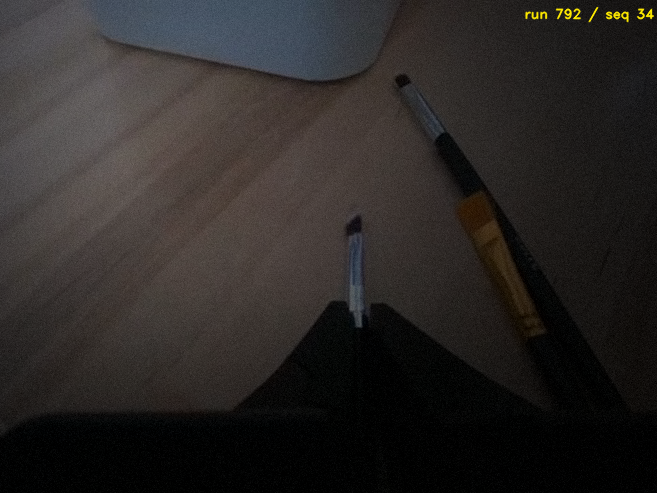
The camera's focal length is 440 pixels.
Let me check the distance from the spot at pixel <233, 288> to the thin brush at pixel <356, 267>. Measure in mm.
Around 27 millimetres
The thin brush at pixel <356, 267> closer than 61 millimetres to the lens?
Nope
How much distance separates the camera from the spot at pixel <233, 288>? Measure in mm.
Around 95 millimetres
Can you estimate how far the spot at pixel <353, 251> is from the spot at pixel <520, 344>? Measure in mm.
Around 40 millimetres
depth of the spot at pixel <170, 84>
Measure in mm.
Around 128 millimetres
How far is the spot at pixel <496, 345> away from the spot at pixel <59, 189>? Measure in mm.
Around 108 millimetres
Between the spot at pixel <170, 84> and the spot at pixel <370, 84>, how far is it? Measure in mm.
Around 58 millimetres
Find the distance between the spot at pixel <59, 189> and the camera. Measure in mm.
Around 108 millimetres
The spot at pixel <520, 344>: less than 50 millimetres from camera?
Nope
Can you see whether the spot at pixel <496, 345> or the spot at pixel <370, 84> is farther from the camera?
The spot at pixel <370, 84>
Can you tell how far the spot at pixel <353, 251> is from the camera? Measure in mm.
Around 101 millimetres
